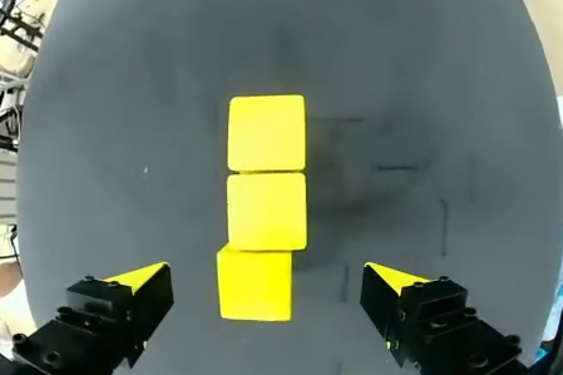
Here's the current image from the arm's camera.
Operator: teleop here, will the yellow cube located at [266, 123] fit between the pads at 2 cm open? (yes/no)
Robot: No.
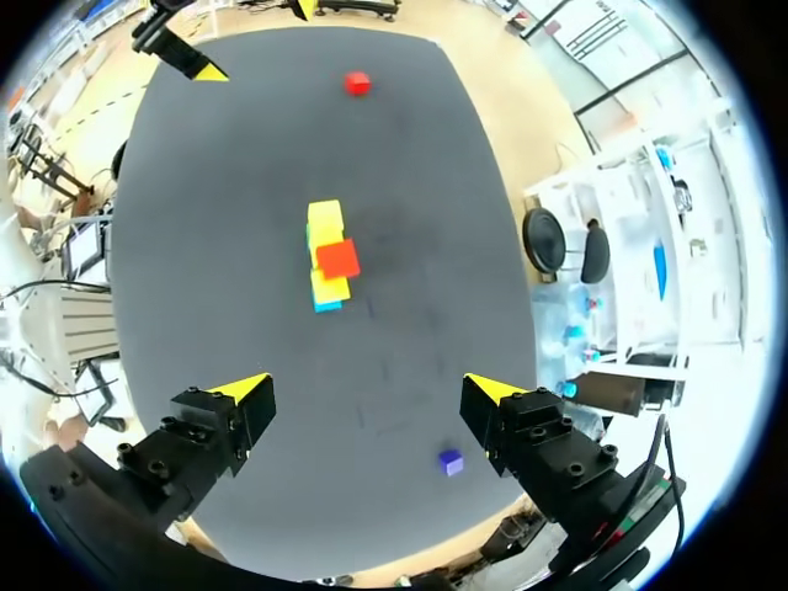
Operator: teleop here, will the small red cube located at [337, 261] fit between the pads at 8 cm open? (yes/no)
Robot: Yes.
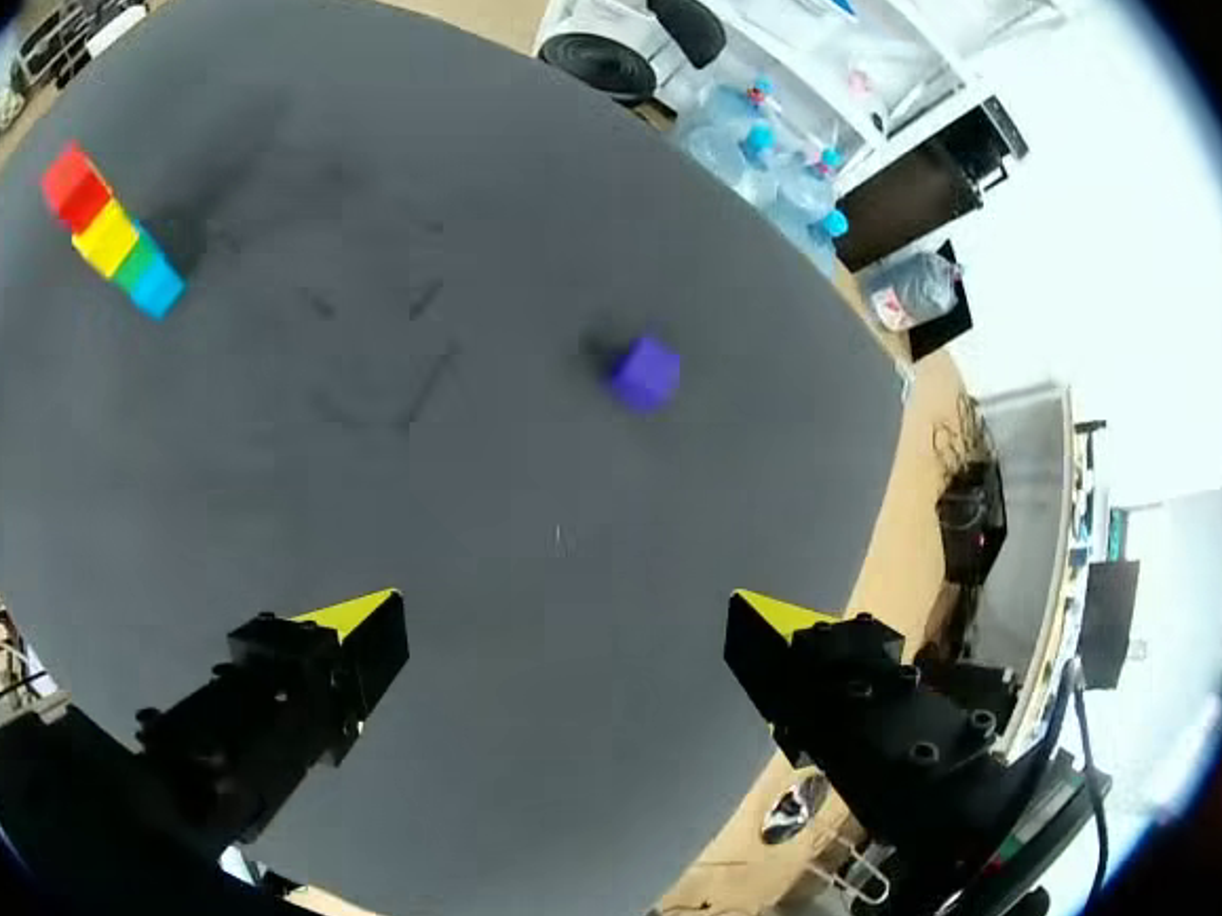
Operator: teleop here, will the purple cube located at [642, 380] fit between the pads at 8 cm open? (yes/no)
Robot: Yes.
